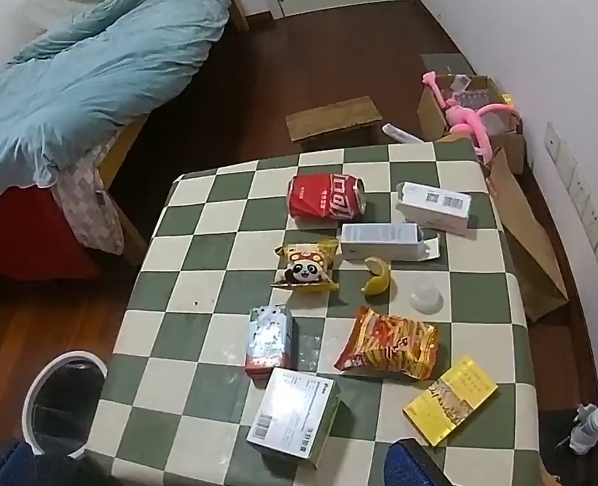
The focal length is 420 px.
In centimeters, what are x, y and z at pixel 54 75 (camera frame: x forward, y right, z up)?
(139.0, -92.9, 73.2)

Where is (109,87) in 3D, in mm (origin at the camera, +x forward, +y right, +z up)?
(1006, -486, 449)

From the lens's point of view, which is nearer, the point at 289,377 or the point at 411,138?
the point at 289,377

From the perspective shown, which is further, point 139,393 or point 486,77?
point 486,77

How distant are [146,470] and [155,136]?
1.673 m

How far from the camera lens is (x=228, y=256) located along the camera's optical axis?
62.2 cm

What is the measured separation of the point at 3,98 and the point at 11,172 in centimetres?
99.4

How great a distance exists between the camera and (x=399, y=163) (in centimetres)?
67.8

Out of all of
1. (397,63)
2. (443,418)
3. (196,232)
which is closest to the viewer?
(443,418)

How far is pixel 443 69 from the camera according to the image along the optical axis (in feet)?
4.948

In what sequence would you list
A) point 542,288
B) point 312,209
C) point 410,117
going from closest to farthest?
point 312,209
point 542,288
point 410,117

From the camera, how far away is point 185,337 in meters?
0.541

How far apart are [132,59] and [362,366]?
1199 mm

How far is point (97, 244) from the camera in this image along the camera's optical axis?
3.523 ft

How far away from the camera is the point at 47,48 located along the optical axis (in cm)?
182.8

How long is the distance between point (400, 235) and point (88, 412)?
2.618 feet

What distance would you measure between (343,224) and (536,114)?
0.781 meters

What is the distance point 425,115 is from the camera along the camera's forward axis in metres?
1.277

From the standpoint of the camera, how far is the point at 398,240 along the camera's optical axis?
529 millimetres

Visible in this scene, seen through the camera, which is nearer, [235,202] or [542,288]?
[235,202]

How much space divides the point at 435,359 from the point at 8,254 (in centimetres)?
134.7

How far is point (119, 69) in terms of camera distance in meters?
1.098

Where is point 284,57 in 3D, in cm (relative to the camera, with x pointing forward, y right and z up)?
(209.4, -3.3, 100.4)
